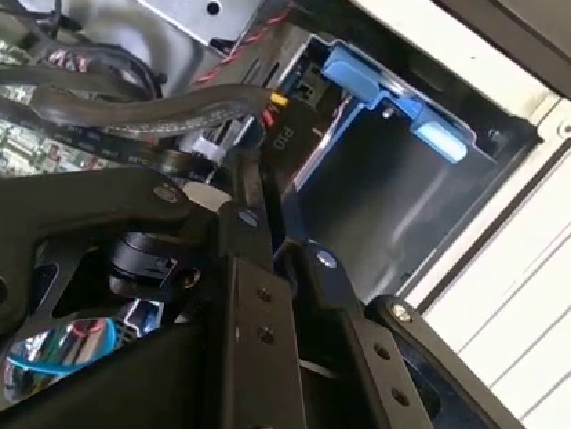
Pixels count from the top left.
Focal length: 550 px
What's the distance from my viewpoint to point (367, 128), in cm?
~27.4 cm
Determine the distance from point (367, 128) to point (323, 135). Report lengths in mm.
~112 mm
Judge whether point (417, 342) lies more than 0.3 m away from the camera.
no
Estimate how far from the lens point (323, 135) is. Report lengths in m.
~0.167 m
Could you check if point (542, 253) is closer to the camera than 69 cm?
yes
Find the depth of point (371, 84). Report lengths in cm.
~15.2 cm
